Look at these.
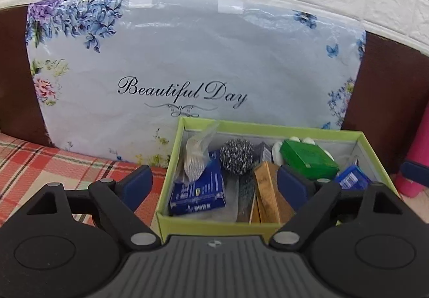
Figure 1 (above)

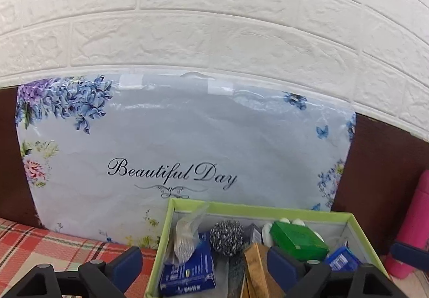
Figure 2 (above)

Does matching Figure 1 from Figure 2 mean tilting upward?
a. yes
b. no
b.
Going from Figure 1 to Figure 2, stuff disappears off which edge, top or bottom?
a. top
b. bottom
b.
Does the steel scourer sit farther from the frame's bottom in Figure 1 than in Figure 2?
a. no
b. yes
b.
